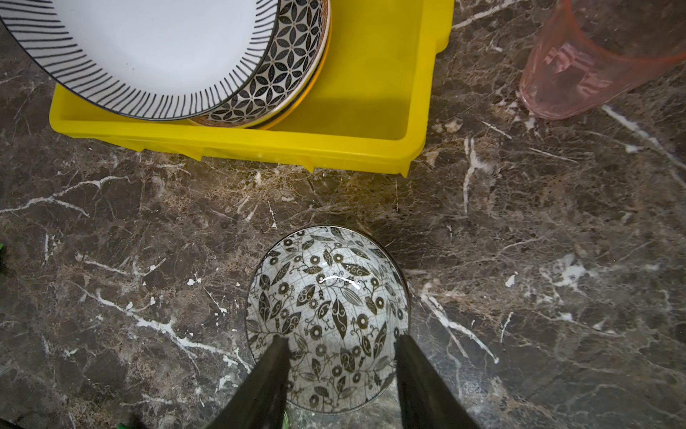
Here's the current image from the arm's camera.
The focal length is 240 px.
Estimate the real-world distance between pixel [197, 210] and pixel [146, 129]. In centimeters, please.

Straight line: 11.9cm.

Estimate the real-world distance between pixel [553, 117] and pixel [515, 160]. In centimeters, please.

Straight line: 4.4cm.

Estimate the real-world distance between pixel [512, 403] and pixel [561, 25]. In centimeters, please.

Straight line: 27.4cm.

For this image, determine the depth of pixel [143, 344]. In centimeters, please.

Depth: 30.6cm.

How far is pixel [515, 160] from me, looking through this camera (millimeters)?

It's about 226mm away.

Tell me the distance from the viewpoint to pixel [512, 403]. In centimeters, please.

The camera is 20.8cm from pixel [512, 403].

